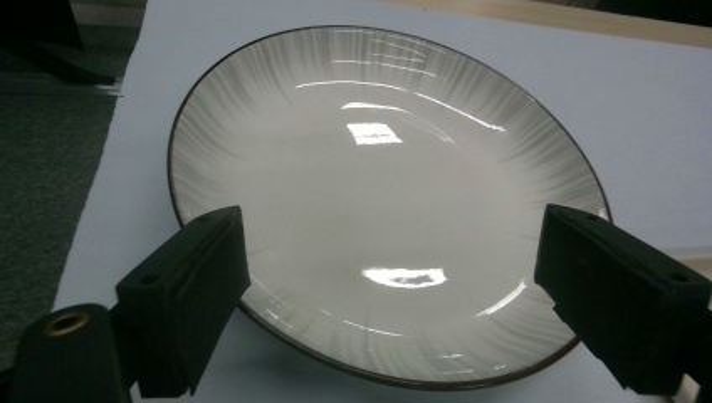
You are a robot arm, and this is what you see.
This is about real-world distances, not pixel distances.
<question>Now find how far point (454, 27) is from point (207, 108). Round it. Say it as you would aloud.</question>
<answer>nine inches</answer>
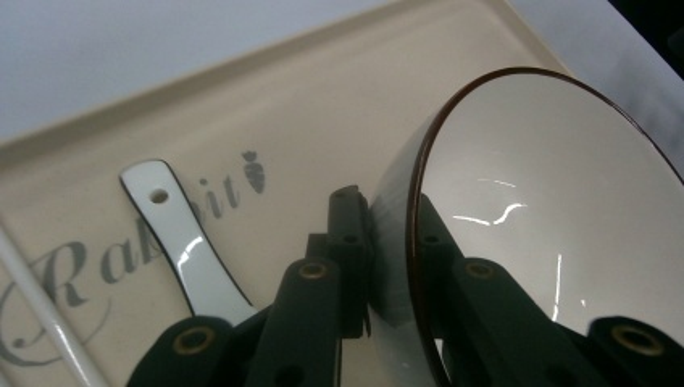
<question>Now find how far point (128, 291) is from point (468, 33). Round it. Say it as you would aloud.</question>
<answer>eleven inches</answer>
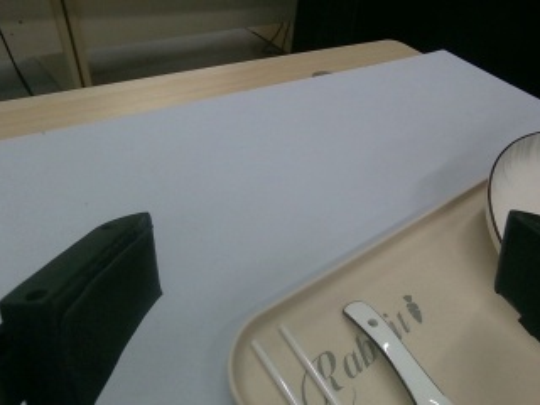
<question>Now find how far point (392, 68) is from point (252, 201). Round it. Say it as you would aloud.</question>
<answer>fourteen inches</answer>
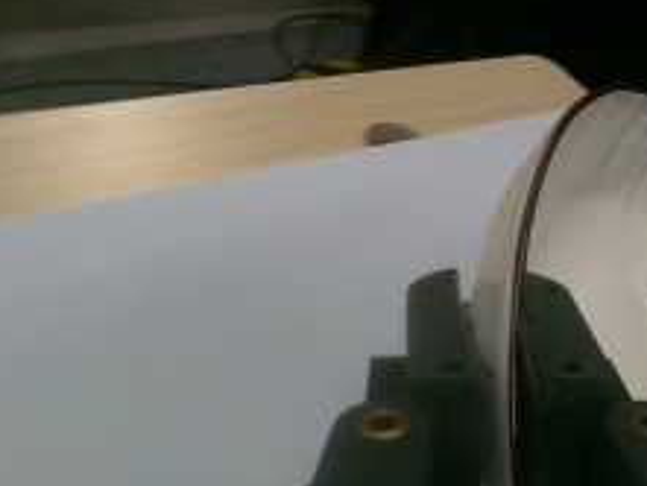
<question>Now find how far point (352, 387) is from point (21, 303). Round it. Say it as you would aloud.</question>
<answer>six inches</answer>
